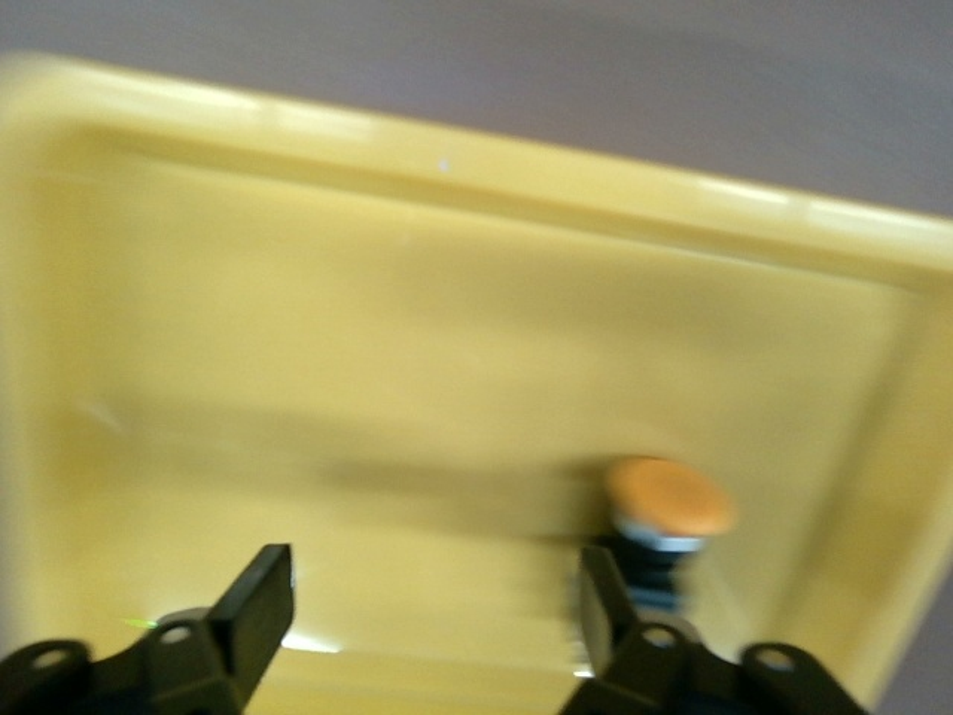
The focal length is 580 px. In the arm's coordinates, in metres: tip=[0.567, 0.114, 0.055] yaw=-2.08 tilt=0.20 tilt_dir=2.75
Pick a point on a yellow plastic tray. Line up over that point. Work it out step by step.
Yellow plastic tray: pixel (373, 341)
Where the gripper would land: (446, 478)
Error right in the image ≈ -0.023 m
Error up in the image ≈ 0.054 m
Image right, in the arm's axes = (cos(yaw), sin(yaw)) = (cos(-2.08), sin(-2.08)) = (-0.487, -0.873)
Image up, in the arm's axes = (-sin(yaw), cos(yaw)) = (0.873, -0.487)
Move = error right * image right + error up * image up = -0.023 * (-0.487, -0.873) + 0.054 * (0.873, -0.487) = (0.058, -0.006) m
Goal = tip + move = (0.567, 0.114) + (0.058, -0.006) = (0.625, 0.108) m
Distance to move = sqrt(0.058^2 + (-0.006)^2) = 0.058 m
Lined up before the move (within 0.02 m)? 0.058 >= 0.02, so no
